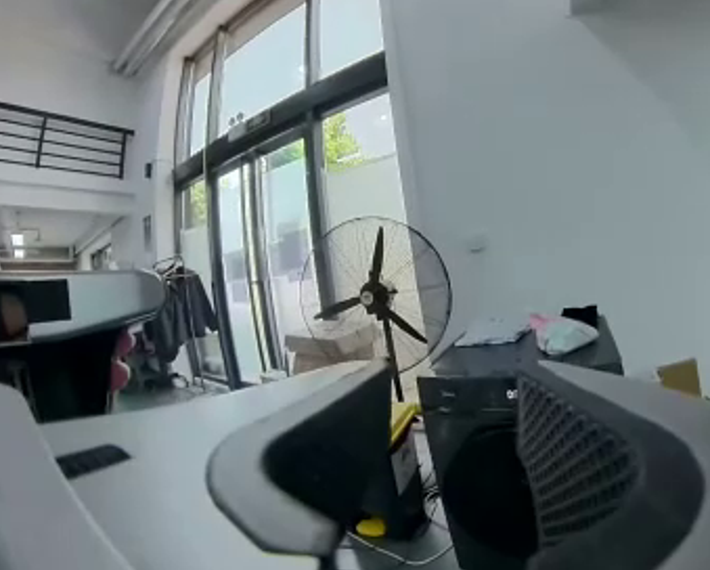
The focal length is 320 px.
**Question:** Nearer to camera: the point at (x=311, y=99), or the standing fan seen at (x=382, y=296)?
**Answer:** the standing fan seen at (x=382, y=296)

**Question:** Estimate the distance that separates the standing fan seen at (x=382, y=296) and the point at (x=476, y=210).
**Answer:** 0.72m

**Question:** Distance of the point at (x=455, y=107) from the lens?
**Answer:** 1.62m

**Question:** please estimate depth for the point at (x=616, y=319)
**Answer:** 1.29m

